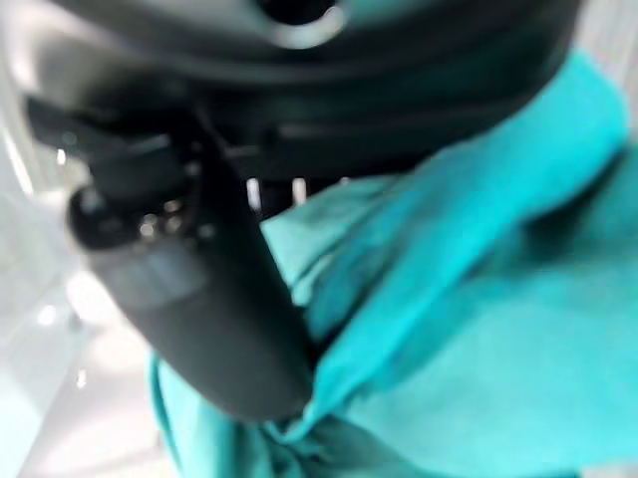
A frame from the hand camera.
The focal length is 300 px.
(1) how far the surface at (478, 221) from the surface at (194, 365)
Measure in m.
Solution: 0.076 m.
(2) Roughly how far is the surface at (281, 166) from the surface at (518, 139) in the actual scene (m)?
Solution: 0.058 m.
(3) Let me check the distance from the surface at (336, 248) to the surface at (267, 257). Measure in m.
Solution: 0.023 m.
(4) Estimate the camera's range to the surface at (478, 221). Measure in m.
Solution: 0.074 m.
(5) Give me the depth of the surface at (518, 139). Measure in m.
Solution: 0.074 m.
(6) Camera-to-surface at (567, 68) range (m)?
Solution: 0.070 m.
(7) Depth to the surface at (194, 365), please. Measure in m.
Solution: 0.070 m.
